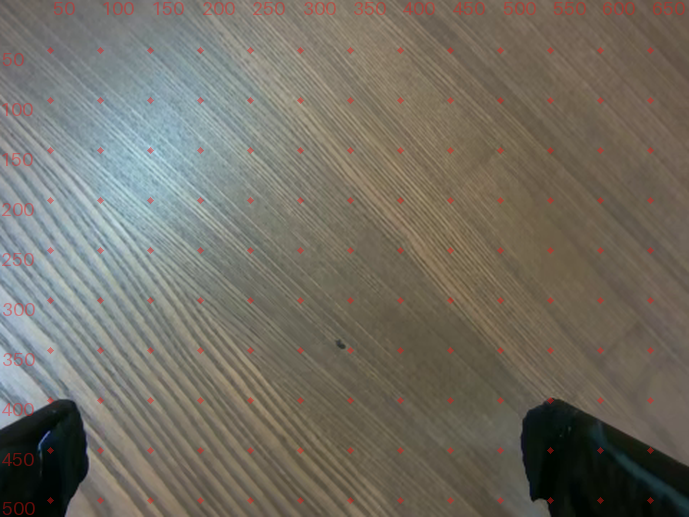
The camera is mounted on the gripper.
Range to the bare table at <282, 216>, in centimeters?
Approx. 29.2 cm

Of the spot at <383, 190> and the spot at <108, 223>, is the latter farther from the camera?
No

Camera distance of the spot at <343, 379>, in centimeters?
Approx. 29.1 cm

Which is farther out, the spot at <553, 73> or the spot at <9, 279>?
The spot at <553, 73>

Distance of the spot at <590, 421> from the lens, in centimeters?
Approx. 8.4 cm

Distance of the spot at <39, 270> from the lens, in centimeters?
Approx. 25.0 cm

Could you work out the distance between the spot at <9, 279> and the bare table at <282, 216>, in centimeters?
Approx. 15.9 cm

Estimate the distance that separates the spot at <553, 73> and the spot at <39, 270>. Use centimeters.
Approx. 37.6 cm

